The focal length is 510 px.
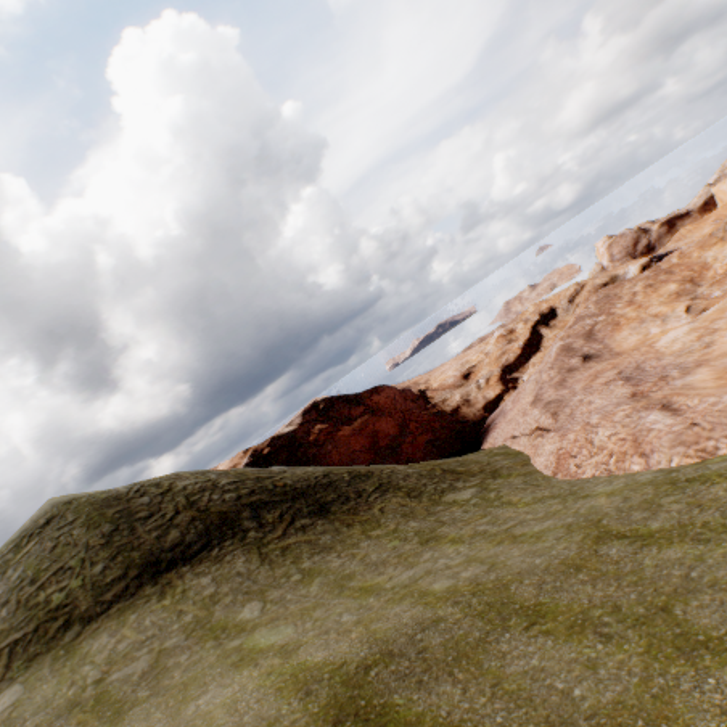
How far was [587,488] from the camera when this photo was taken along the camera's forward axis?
49.4 feet

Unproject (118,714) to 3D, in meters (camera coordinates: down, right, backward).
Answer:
(7.79, -5.39, -10.73)

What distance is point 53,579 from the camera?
58.6ft

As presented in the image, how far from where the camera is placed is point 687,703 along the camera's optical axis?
495 centimetres

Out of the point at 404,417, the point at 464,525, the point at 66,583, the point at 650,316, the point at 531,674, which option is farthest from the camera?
the point at 404,417

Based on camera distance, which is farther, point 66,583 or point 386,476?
point 386,476

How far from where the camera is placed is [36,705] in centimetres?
1272

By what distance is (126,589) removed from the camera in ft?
54.9

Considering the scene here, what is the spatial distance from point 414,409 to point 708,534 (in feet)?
117

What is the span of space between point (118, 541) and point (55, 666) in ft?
17.0

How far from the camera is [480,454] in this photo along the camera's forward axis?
25914mm

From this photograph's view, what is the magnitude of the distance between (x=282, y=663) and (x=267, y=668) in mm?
322

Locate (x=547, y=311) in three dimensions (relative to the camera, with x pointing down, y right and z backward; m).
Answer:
(-5.41, 20.53, -57.45)

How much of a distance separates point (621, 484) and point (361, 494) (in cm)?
1034

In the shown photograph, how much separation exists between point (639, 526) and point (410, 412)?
30.2 metres

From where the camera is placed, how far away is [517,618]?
316 inches

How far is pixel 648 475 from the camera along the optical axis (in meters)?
13.6

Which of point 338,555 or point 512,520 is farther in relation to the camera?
point 338,555

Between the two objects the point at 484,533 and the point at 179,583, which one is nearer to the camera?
the point at 484,533

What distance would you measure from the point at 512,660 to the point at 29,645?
51.9 feet

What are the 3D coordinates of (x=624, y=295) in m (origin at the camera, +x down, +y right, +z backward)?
(-4.72, 19.07, -37.65)

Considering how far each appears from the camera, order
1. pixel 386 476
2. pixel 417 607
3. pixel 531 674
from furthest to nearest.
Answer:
1. pixel 386 476
2. pixel 417 607
3. pixel 531 674

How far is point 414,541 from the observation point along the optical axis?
15450 mm
